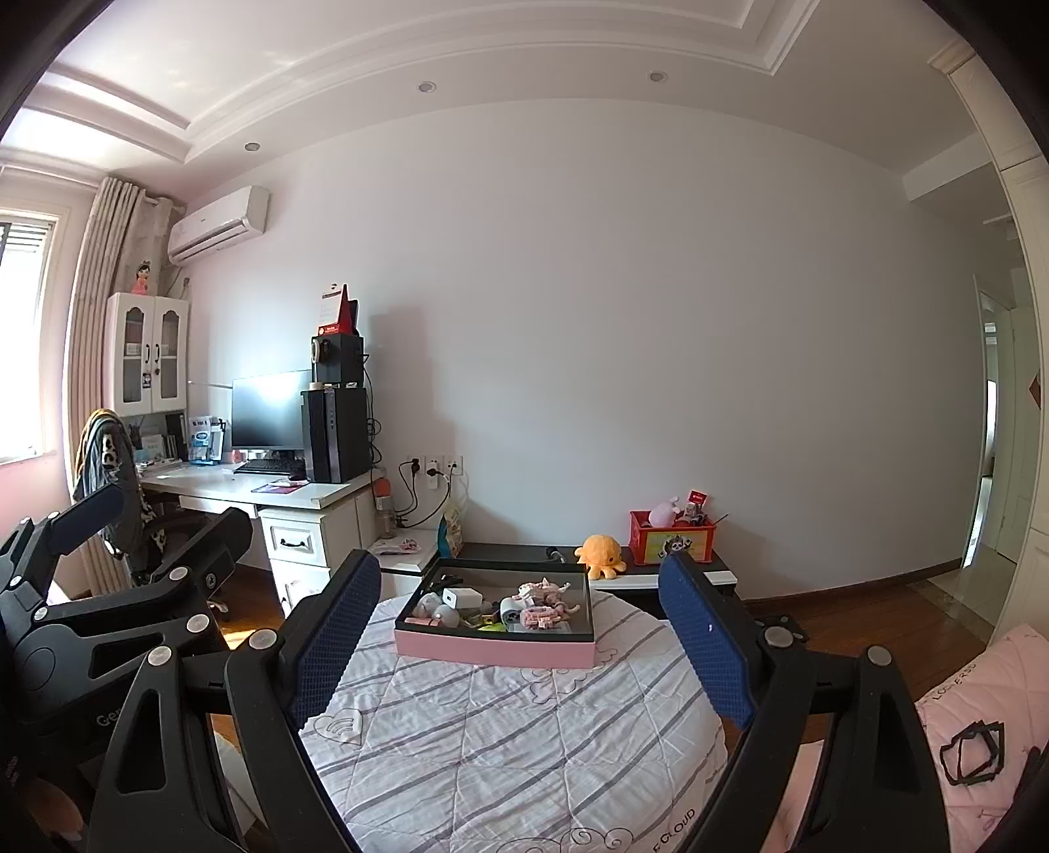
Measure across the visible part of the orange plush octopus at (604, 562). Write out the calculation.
Physical size ≈ 18.6 cm
Opposite edges: (587, 537), (615, 578)
Size in pixels = √((615 − 587)² + (578 − 537)²) = 50 px
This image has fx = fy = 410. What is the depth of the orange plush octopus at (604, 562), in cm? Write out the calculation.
Distance from the camera = focal length × physical size / size in pixels = 410 × 18.6 / 50 = 152.5 cm
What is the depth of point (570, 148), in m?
1.50
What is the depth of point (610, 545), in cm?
143.5
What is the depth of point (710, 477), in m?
1.63
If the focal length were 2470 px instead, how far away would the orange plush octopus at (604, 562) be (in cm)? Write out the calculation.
Distance from the camera = focal length × physical size / size in pixels = 2470 × 18.6 / 50 = 918.8 cm
